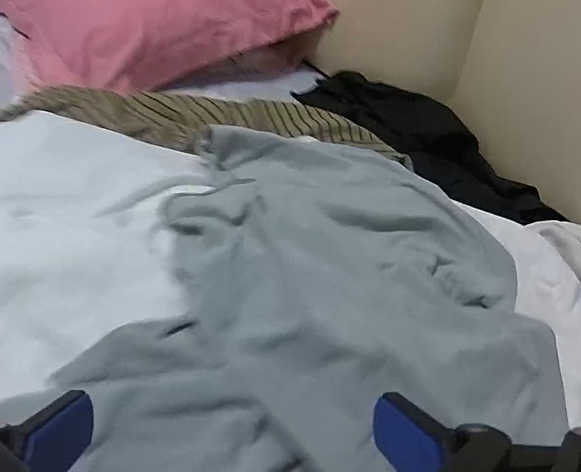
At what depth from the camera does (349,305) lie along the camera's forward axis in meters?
0.25

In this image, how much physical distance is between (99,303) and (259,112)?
0.35 meters

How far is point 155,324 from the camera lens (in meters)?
0.25

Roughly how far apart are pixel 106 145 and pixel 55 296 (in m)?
0.17

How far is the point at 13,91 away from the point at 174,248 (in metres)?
0.55

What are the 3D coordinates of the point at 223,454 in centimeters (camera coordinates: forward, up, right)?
(23.3, -10.7, -3.2)

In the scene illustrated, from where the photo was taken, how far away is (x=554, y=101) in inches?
19.85

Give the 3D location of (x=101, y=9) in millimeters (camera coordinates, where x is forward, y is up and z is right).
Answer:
(628, 324, -255)

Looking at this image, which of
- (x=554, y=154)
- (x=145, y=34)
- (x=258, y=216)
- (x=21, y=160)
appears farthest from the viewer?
(x=145, y=34)

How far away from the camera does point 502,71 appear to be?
552 mm

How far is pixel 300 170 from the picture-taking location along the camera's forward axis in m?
0.43

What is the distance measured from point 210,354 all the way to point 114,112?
32.8cm

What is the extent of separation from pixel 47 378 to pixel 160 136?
30.1cm

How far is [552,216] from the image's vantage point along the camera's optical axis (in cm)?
51.2

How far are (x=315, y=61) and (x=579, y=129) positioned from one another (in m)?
0.45

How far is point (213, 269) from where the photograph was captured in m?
0.26

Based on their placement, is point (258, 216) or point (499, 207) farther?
point (499, 207)

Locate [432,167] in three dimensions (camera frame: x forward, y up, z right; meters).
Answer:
(0.573, 0.081, 0.165)

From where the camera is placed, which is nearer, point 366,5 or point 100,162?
point 100,162

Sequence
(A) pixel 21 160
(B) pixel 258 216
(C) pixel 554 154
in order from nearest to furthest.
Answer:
(B) pixel 258 216 → (A) pixel 21 160 → (C) pixel 554 154

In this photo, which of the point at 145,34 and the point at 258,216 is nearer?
the point at 258,216

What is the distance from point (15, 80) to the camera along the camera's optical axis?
0.67 meters

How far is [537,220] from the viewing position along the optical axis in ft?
1.70
